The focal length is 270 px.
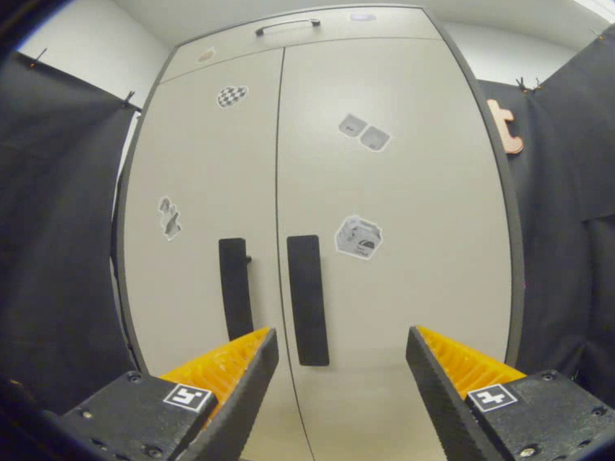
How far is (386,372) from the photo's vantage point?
246 millimetres

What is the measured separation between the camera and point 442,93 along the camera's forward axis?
257 mm

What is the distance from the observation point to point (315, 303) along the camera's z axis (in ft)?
0.770

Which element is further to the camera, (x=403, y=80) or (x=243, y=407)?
(x=403, y=80)

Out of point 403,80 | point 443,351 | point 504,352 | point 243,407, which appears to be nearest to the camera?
point 243,407

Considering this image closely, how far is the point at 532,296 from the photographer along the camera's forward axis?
62.9cm

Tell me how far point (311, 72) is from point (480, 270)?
35.7 centimetres

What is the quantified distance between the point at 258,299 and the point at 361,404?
0.645 feet

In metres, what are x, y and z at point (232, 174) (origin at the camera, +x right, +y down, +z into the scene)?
(-0.094, -0.077, 0.306)

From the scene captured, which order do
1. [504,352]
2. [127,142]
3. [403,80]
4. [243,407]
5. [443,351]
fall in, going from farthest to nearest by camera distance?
[127,142] → [403,80] → [504,352] → [443,351] → [243,407]

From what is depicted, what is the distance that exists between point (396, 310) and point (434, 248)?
0.084 meters

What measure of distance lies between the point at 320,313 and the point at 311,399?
6.09 inches

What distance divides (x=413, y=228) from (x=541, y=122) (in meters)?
1.073

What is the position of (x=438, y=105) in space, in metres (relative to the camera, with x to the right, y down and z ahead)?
(0.155, -0.176, 0.257)

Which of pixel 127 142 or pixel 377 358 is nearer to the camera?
pixel 377 358

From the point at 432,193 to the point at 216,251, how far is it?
0.839 feet

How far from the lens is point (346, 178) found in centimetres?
27.4

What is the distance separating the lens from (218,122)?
1.057 ft

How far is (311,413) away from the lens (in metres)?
0.264

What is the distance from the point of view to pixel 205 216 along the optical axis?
30.7cm

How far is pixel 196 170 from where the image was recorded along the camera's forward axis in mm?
317

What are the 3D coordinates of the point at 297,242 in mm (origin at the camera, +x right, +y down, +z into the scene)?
(-9, 13, 241)
